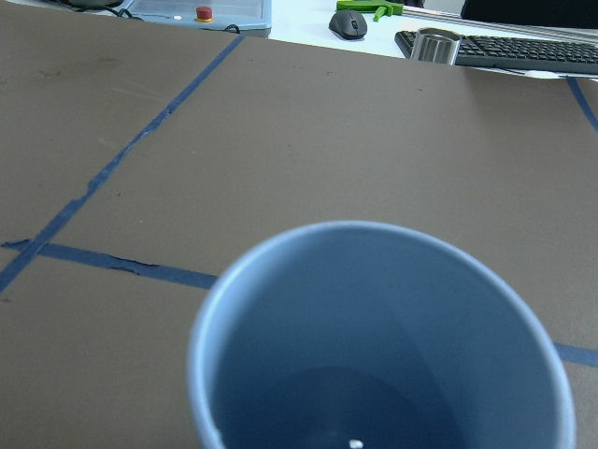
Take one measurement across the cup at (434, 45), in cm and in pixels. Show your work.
Real size ≈ 5.7 cm
Edge pixels: (414, 42), (458, 50)
Apparent size = sqrt((458 - 414)^2 + (50 - 42)^2) = 45 px
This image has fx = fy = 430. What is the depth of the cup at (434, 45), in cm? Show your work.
Depth = focal length * real size / apparent size = 430 * 5.7 / 45 = 54.5 cm
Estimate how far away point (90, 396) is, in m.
0.185
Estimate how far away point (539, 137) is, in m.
0.405
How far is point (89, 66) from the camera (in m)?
0.444
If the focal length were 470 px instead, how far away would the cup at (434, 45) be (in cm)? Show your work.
Depth = focal length * real size / apparent size = 470 * 5.7 / 45 = 59.5 cm
